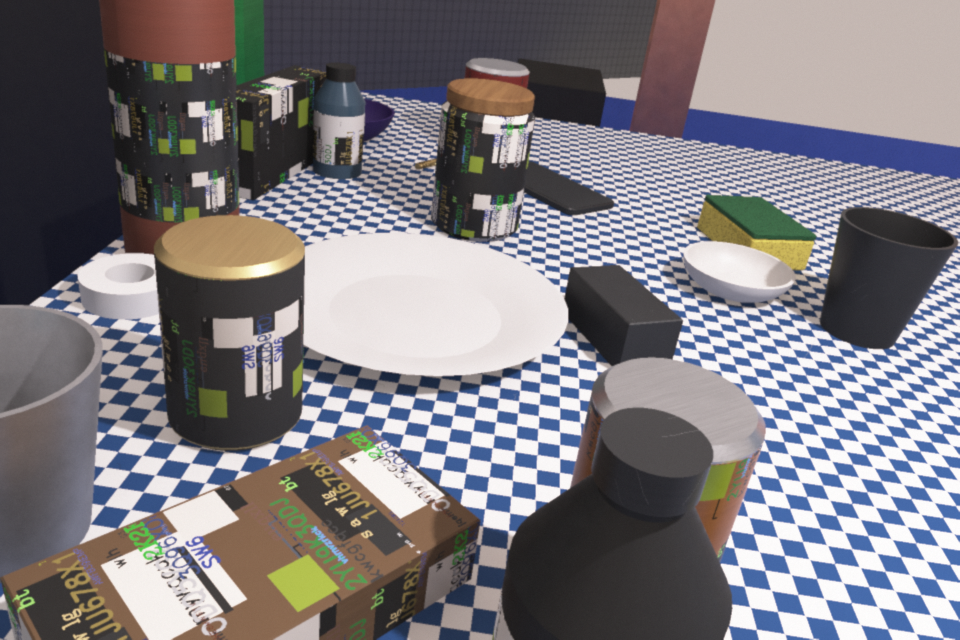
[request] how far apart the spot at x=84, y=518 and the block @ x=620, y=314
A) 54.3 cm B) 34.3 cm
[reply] B
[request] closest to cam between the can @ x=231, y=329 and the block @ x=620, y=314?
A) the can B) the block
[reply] A
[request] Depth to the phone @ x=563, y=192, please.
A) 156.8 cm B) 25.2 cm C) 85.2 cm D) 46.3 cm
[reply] C
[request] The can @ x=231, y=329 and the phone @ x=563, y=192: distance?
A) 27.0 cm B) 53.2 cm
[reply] B
